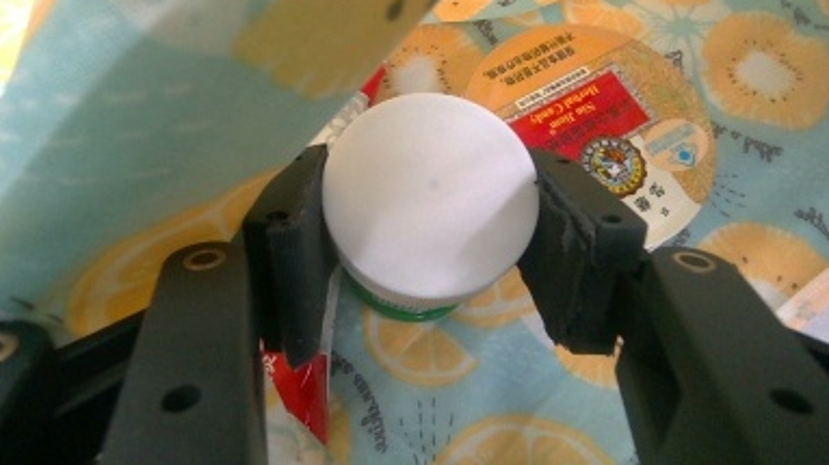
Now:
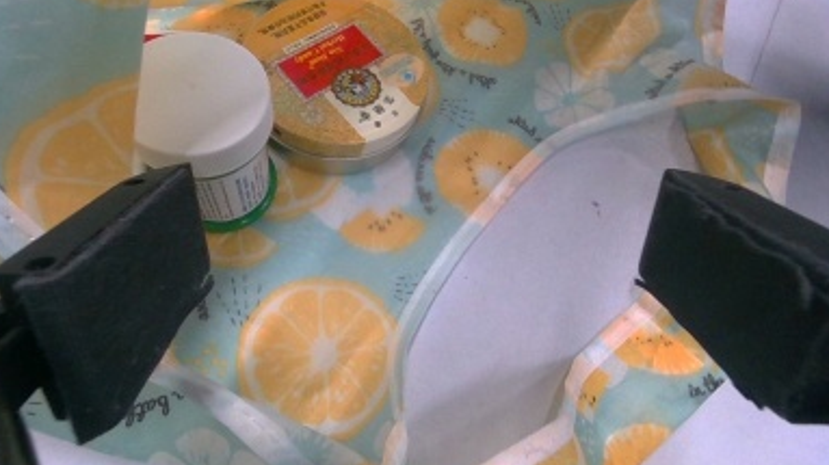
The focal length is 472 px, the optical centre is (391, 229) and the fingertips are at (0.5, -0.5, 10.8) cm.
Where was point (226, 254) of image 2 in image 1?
[412, 365]
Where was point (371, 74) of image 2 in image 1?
[633, 148]
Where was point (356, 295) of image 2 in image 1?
[578, 449]
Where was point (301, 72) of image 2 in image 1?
[539, 138]
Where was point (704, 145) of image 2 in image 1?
out of view
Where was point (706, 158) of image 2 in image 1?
out of view
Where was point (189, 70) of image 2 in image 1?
[430, 158]
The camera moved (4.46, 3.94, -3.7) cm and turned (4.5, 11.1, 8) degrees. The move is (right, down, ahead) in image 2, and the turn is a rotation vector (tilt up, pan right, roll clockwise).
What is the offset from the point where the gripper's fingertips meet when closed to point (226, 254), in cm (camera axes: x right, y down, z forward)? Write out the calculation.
In image 1: (412, 365)
Lens distortion: small
Without the rotation = (412, 365) rotated by (-4.5, -11.1, -8) degrees = (342, 409)
Disparity in y = 409 - 254 = 155 px
Pixels from centre = 409 - 229 = 180 px
Depth = (focal length * move down - pixels from centre * move ahead) / disparity = (472 * 3.94 - 180 * (-3.7)) / 155 = (1859.68 - (-666)) / 155 = 2525.68 / 155 = 16.3 cm
Right of the camera = (x - centre x) * depth / focal length = (226 - 391) * 16.3 / 472 = -5.7 cm
Down from the camera = (y - centre y) * depth / focal length = (254 - 229) * 16.3 / 472 = 0.9 cm
Offset = (right, down, depth) - fingertips = (-5.7, 0.9, 16.3) - (0.5, -0.5, 10.8) = (-6.2, 1.4, 5.5) cm
Between the fingers? no
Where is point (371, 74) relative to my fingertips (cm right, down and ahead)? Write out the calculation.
In image 1: (633, 148)
Lens distortion: small
Without the rotation = (633, 148) rotated by (-4.5, -11.1, -8) degrees = (515, 166)
Disparity in x = 515 - 371 = 144 px
Pixels from centre = 515 - 391 = 124 px
Depth = (focal length * move right - pixels from centre * move ahead) / disparity = (472 * 4.46 - 124 * (-3.7)) / 144 = (2105.12 - (-458.8)) / 144 = 2563.92 / 144 = 17.8 cm
Right of the camera = (x - centre x) * depth / focal length = (371 - 391) * 17.8 / 472 = -0.8 cm
Down from the camera = (y - centre y) * depth / focal length = (74 - 229) * 17.8 / 472 = -5.8 cm
Offset = (right, down, depth) - fingertips = (-0.8, -5.8, 17.8) - (0.5, -0.5, 10.8) = (-1.3, -5.3, 7.0) cm
Between the fingers? no
